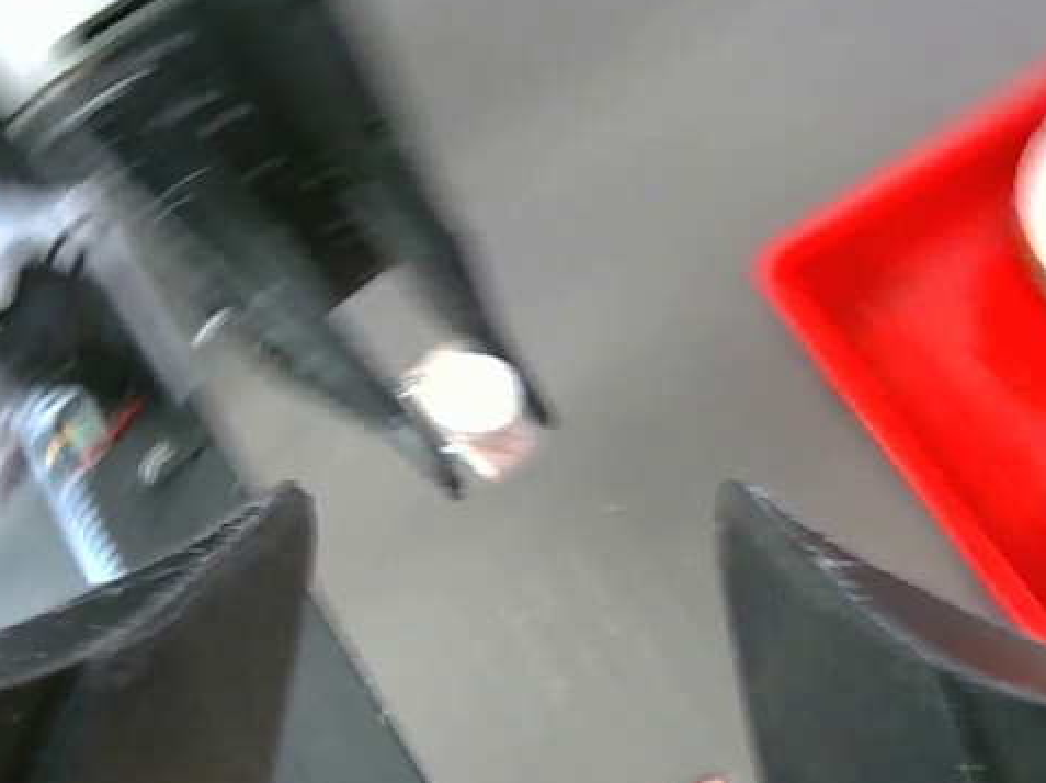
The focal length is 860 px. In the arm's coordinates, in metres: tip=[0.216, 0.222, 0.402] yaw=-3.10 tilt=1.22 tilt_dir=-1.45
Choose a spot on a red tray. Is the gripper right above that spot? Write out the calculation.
Red tray: at (1005, 415)
Spot straight below the gripper: (659, 636)
Gap right in the picture ≈ 0.209 m
Gap up in the picture ≈ 0.121 m
Picture right, in the arm's axes = (cos(yaw), sin(yaw)) = (cos(-3.10), sin(-3.10)) = (-0.999, -0.042)
Picture up, in the arm's axes = (-sin(yaw), cos(yaw)) = (0.042, -0.999)
Move = gap right · picture right + gap up · picture up = 0.209 · (-0.999, -0.042) + 0.121 · (0.042, -0.999) = (-0.204, -0.130) m
Goal = tip + move = (0.216, 0.222) + (-0.204, -0.130) = (0.012, 0.092) m
Length of the move = √((-0.204)² + (-0.130)²) = 0.242 m
Lined up (within 0.02 m)? 0.242 ≥ 0.02, so no
